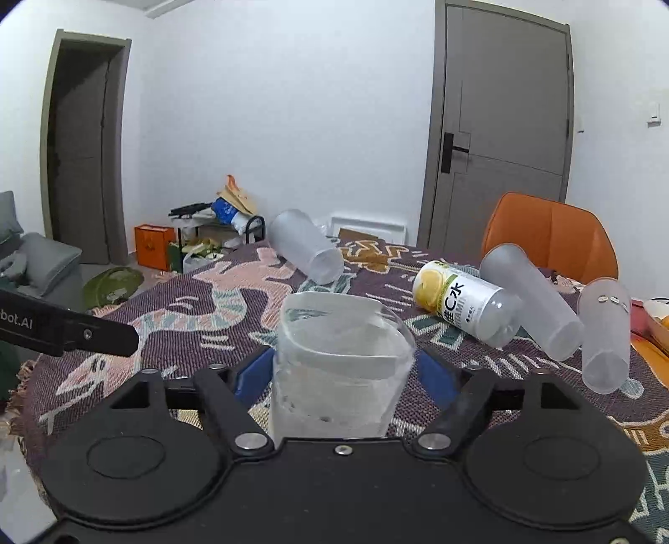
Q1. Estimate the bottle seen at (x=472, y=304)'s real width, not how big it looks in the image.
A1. Around 58 millimeters

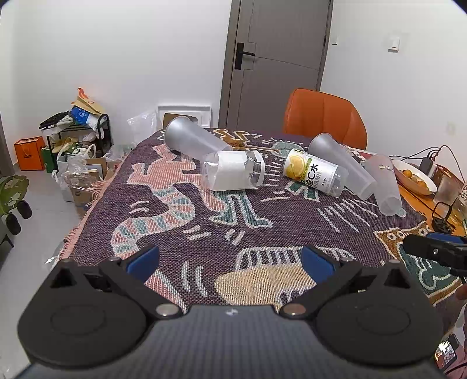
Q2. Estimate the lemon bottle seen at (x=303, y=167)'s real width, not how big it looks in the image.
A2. Around 59 millimeters

